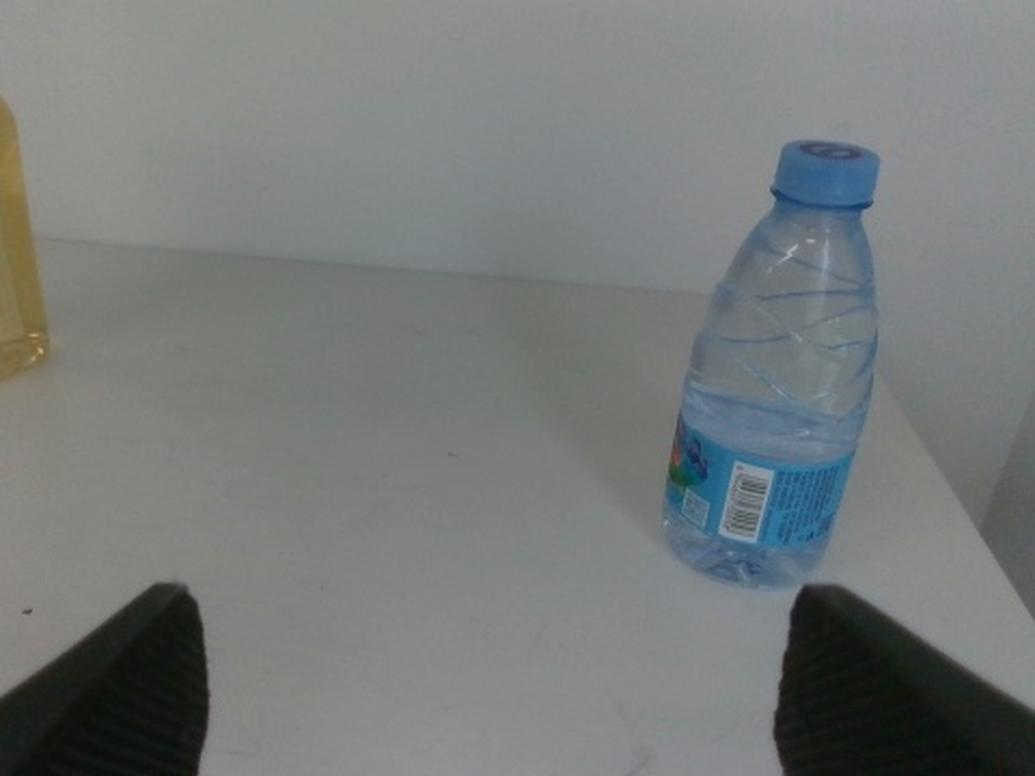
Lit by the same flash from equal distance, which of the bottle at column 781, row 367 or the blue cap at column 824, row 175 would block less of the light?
The blue cap.

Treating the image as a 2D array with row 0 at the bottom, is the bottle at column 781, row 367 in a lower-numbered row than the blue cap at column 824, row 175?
Yes.

